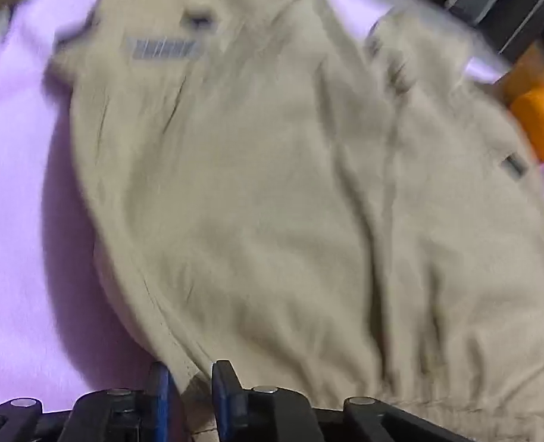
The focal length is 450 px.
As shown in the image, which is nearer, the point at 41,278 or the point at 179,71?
the point at 41,278

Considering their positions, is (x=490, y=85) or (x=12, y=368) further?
(x=490, y=85)

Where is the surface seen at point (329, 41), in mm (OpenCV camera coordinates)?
(56, -161, 377)

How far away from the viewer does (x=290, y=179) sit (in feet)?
0.824

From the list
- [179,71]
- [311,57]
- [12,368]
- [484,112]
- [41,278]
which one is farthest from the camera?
[484,112]

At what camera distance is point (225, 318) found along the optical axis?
0.591ft

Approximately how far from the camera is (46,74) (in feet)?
0.842

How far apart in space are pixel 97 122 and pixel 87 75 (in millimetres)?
42

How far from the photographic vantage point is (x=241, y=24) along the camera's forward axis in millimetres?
351

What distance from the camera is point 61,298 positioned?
18.3 cm

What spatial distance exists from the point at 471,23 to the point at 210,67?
252.0cm

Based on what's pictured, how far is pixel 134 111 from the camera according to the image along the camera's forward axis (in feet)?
0.784

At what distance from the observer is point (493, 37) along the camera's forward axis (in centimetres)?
215.2

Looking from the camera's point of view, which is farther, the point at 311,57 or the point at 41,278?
the point at 311,57

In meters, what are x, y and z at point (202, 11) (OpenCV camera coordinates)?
(-0.052, -0.180, 0.347)

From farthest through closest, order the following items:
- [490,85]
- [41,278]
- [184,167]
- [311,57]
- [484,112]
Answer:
[490,85] → [484,112] → [311,57] → [184,167] → [41,278]

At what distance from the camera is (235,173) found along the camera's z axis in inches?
9.49

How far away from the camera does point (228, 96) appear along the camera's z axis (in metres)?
0.277

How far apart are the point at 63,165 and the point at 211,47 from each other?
150 millimetres

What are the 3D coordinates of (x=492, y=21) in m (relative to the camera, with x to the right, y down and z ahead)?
(1.309, -1.157, 2.146)

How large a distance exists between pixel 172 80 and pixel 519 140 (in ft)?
1.338

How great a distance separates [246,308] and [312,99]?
178 millimetres

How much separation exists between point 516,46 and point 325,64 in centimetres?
233.0
